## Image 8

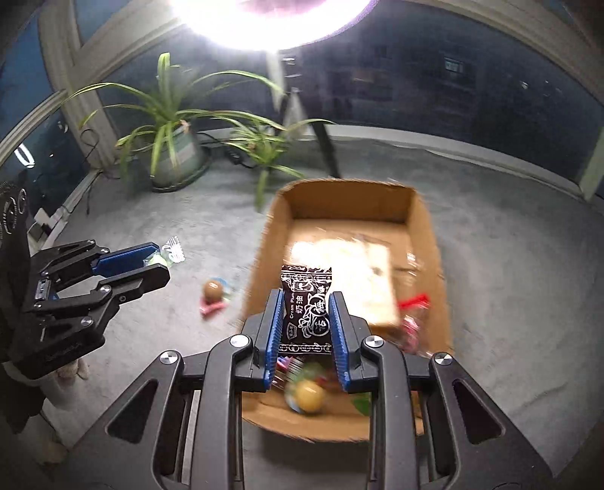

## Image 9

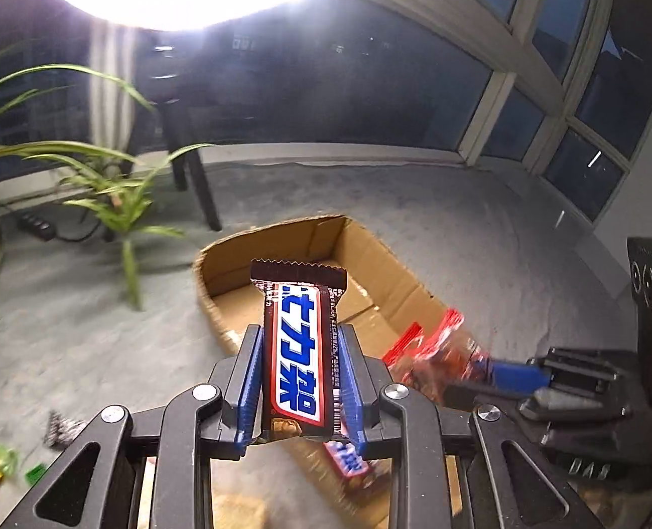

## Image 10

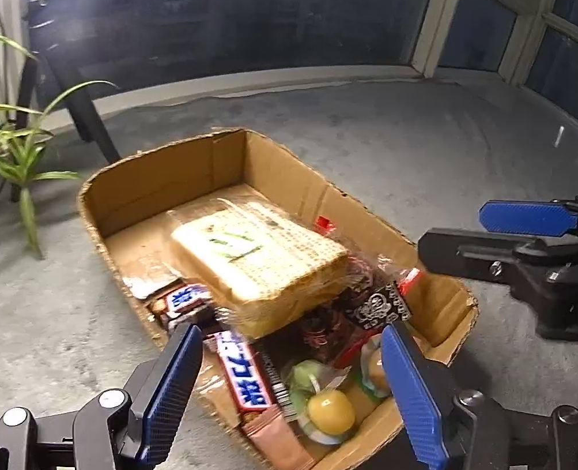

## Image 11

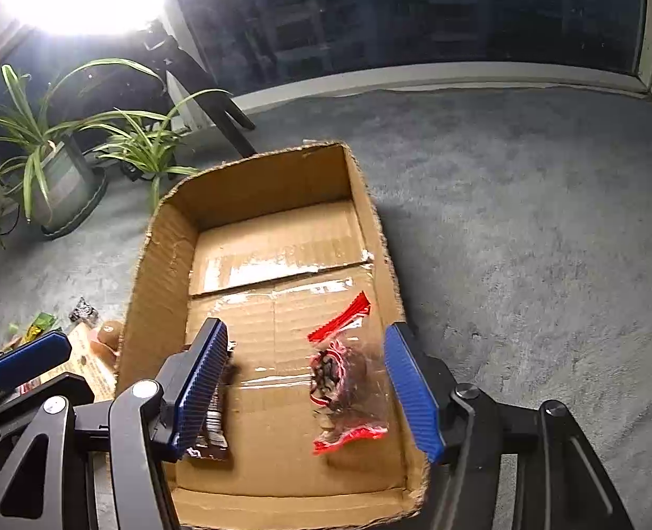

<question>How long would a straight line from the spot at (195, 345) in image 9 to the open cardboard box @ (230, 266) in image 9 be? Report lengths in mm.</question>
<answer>74 millimeters</answer>
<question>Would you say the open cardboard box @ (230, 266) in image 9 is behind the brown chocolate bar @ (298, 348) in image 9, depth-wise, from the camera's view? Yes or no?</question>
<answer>yes</answer>
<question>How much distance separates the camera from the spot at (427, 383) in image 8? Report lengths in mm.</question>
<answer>63 millimeters</answer>
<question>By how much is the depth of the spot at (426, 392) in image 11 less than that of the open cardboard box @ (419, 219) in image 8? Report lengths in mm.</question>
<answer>164 millimeters</answer>
